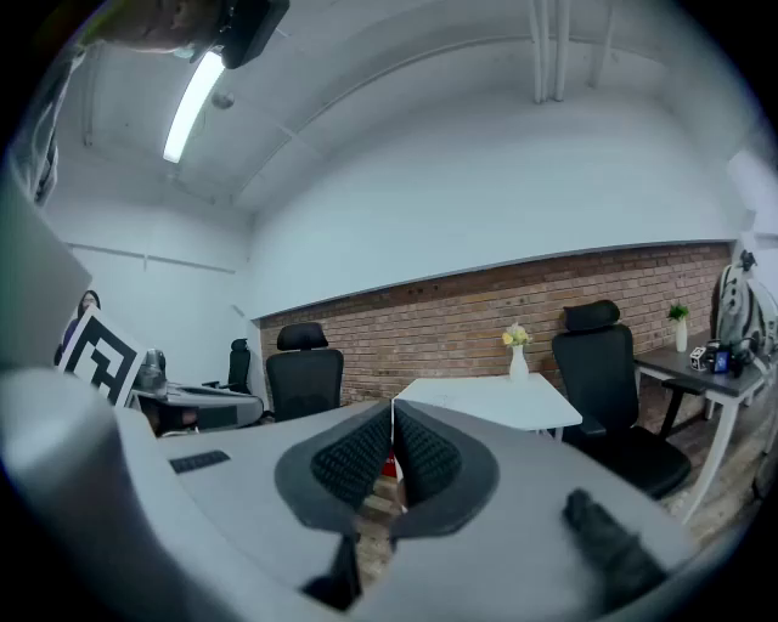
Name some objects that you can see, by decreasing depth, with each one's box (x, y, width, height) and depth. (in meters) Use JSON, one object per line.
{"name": "black office chair", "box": [203, 339, 47, 56], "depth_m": 1.901}
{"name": "black office chair", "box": [266, 323, 78, 99], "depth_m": 1.089}
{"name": "white flower vase", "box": [509, 345, 20, 36], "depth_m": 0.864}

